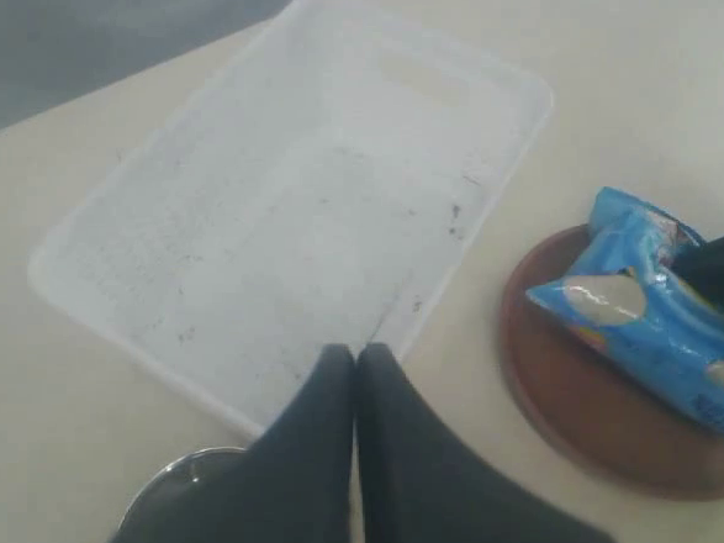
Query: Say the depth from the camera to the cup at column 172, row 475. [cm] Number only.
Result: 21.8
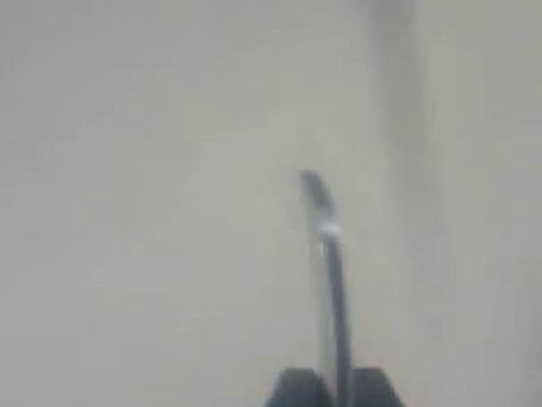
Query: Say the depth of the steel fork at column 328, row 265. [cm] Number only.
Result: 20.7
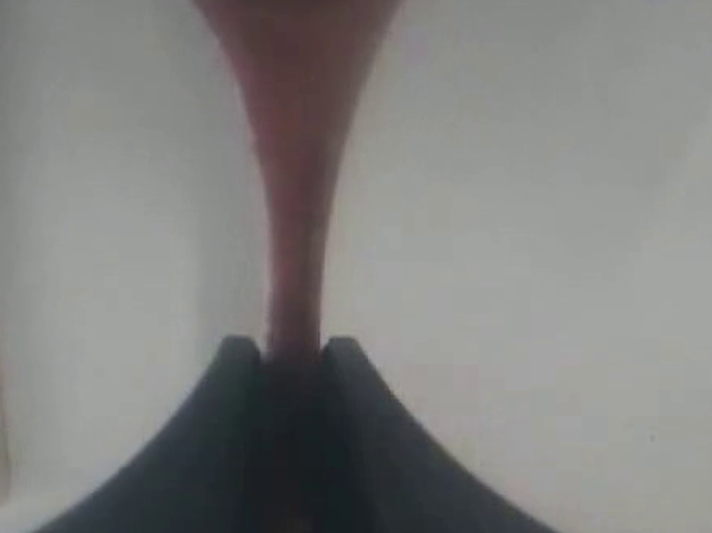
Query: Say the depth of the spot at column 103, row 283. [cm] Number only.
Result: 18.5
